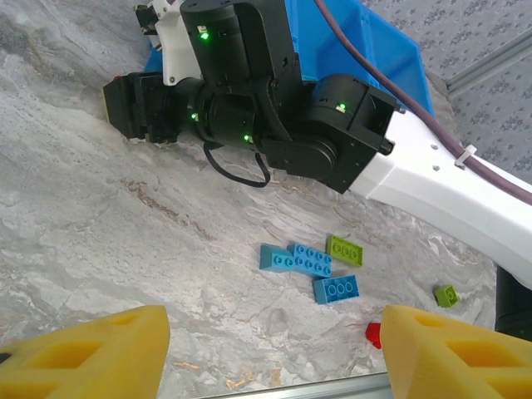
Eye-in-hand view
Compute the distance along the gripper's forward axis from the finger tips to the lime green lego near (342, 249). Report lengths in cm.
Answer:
33.7cm
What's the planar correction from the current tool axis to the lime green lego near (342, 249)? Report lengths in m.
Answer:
0.103m to the right, 0.203m down
